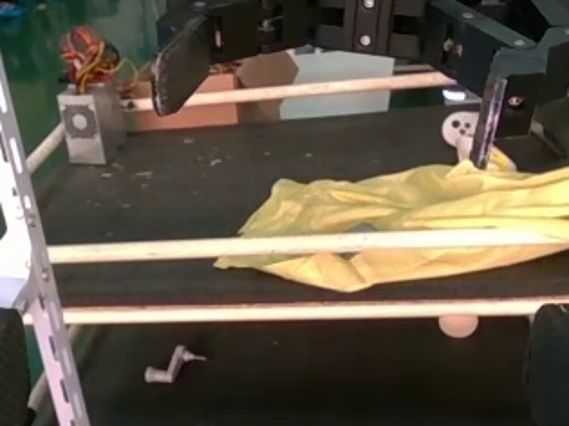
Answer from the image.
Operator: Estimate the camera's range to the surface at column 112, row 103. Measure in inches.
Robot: It's about 65.8 in away.
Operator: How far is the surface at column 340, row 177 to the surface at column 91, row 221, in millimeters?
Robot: The distance is about 469 mm.
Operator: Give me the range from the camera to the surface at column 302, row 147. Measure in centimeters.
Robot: Depth: 164.2 cm.
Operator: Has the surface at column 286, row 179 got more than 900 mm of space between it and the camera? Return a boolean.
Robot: True
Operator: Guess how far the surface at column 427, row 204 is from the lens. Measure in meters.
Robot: Roughly 1.341 m.
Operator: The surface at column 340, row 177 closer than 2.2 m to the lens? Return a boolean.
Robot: True
